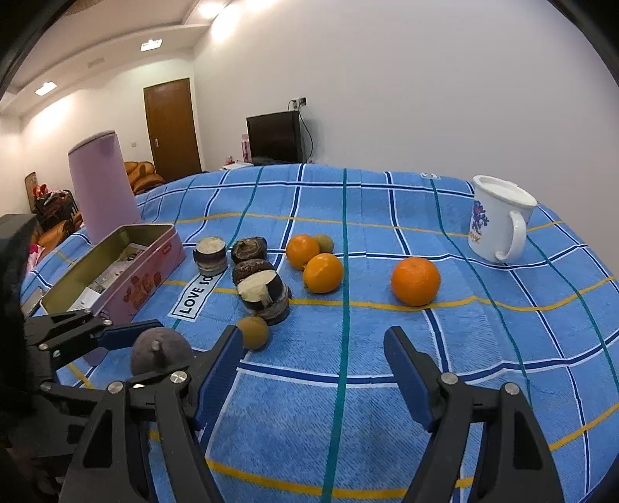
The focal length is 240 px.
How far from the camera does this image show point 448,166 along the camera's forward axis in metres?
1.021

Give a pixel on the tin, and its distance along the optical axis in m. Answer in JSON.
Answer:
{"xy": [147, 278], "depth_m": 0.222}

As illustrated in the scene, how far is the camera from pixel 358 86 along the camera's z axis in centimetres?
116.1

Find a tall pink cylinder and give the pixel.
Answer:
(102,185)

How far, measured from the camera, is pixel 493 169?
829mm

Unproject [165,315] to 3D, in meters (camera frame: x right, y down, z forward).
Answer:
(-0.148, 0.050, 0.203)

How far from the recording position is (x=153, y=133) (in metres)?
2.944

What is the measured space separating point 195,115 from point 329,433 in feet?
15.533

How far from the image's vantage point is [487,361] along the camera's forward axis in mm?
137

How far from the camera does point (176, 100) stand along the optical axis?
290.3 cm

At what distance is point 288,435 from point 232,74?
125.35 inches

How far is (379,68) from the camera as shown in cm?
98.9

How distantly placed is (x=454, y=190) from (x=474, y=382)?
0.322 meters

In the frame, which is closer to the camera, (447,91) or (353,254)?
(353,254)

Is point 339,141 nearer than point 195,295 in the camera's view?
No

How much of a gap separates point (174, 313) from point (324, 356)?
0.153m

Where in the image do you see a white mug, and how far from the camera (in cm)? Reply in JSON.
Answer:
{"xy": [499, 220], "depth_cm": 21.9}

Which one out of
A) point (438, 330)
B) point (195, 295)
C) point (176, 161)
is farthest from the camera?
point (176, 161)

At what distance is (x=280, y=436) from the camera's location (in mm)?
116

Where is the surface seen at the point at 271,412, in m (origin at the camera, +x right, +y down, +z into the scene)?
(-0.027, 0.094, 0.130)
